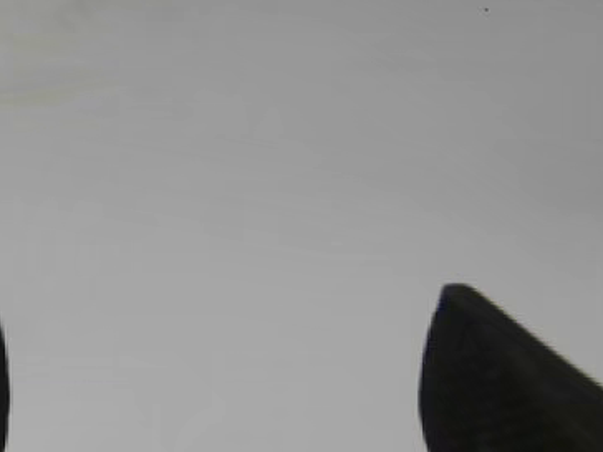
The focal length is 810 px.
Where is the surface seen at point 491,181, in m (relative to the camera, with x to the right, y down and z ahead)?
(0.093, -0.022, 0.412)

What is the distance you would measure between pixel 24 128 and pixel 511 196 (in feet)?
0.80

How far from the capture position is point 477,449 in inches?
4.16

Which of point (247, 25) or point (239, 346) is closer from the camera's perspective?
point (239, 346)

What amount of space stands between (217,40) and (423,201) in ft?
0.48

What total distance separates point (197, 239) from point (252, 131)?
2.86 inches

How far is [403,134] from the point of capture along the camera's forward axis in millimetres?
423

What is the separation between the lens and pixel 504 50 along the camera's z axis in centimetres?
47.0

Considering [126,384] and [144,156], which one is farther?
[144,156]

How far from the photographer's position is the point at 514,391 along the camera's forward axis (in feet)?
0.31

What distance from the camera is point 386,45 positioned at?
46.1 cm

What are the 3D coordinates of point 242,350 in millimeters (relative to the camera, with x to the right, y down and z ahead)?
(-25, 52, 342)

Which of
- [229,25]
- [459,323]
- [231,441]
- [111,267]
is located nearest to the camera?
[459,323]

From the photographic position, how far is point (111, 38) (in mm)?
440

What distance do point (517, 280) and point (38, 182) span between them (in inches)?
8.89

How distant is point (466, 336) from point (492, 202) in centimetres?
30.7

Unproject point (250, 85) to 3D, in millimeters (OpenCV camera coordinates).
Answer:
(-27, -75, 431)

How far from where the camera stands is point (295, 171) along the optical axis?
401 mm

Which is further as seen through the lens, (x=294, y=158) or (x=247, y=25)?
(x=247, y=25)

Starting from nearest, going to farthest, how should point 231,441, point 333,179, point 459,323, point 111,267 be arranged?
1. point 459,323
2. point 231,441
3. point 111,267
4. point 333,179

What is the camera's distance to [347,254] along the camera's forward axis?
0.38 meters

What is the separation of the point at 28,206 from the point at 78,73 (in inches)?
3.51

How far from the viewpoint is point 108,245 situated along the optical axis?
362mm
